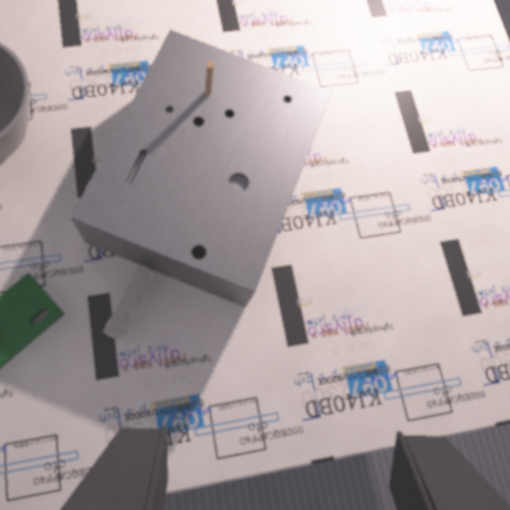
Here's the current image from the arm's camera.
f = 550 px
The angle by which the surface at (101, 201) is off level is 0°.
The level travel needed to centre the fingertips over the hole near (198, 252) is 0.133 meters.
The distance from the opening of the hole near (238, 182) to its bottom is 0.005 meters.
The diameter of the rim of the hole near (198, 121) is 0.011 meters.
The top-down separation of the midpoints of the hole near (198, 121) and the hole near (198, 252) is 0.122 meters.
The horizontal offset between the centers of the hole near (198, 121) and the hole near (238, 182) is 0.068 meters.
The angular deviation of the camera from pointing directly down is 17°.
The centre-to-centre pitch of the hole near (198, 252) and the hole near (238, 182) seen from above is 0.072 meters.
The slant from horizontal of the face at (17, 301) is 0°.
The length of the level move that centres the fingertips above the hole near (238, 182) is 0.198 meters.
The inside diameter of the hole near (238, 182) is 0.018 meters.
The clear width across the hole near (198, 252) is 0.013 meters.
